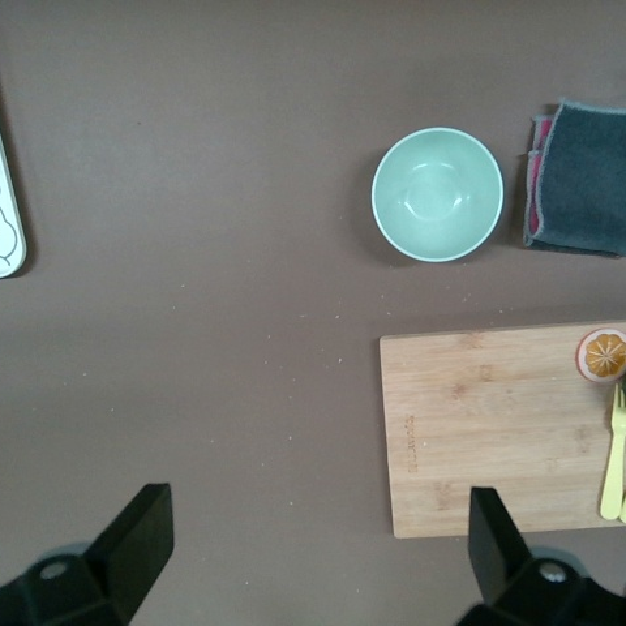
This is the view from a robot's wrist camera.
Compute the x-y correction (tool frame, no approach) needed to point the gripper at the green bowl at x=438, y=185. Report lengths in cm. right: 9.2 cm / up: 14.7 cm
Along the gripper's pointing direction, how far is the fingertip plane from the cutting board at x=496, y=410? Report lengths in cm. roughly 36.6 cm
What's the fingertip-to-target distance if the target is the citrus slice? Report lengths in cm. roughly 44.2 cm
What distance separates the green bowl at x=438, y=185 from the camera? Report lengths in cm. roughly 49.3 cm
How should I move, left or right, to get my gripper in line with the cutting board at x=496, y=410? right
